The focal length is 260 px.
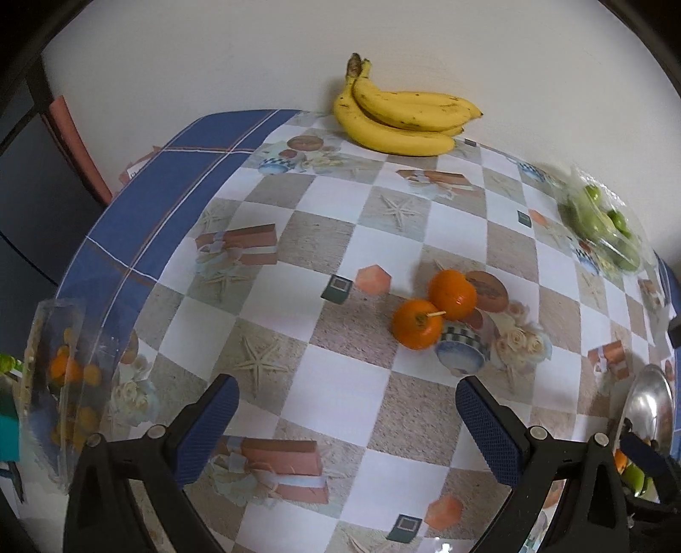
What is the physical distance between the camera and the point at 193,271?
23.1 centimetres

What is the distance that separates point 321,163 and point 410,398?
28.0cm

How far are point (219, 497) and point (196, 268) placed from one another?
0.212 metres

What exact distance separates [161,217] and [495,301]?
400 millimetres

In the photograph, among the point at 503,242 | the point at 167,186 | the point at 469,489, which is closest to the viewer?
the point at 469,489

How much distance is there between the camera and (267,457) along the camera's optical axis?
16.1cm

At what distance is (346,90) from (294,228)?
22.2cm

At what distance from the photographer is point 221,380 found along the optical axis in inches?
3.82

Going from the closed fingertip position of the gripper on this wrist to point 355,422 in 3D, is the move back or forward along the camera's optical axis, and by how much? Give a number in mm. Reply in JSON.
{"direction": "forward", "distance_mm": 43}

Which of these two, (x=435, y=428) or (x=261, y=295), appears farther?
(x=261, y=295)

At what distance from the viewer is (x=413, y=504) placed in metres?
0.143

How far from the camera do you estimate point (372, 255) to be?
0.234 metres

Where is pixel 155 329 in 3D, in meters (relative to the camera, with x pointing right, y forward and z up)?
(-0.185, 0.205, -0.029)

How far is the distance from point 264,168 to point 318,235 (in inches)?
5.62

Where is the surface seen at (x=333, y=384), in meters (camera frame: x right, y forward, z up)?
(-0.009, 0.187, -0.063)

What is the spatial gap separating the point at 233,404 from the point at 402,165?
31.4cm

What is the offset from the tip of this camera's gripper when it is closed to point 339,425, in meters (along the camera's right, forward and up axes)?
(-0.004, 0.043, -0.056)

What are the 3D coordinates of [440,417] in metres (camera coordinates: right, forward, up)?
(0.071, 0.173, -0.089)

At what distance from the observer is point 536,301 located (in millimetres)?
210

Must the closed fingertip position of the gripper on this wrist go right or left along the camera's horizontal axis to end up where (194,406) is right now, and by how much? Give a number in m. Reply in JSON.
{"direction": "left", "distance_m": 0.055}

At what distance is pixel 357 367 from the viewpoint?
192 mm

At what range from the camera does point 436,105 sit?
261mm

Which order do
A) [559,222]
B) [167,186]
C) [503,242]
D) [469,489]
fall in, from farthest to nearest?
[167,186] > [559,222] > [503,242] > [469,489]

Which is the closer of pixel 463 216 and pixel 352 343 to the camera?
pixel 352 343

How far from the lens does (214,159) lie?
0.318 meters

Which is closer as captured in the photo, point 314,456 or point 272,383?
point 314,456

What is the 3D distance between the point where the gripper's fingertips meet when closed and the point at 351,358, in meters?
0.065
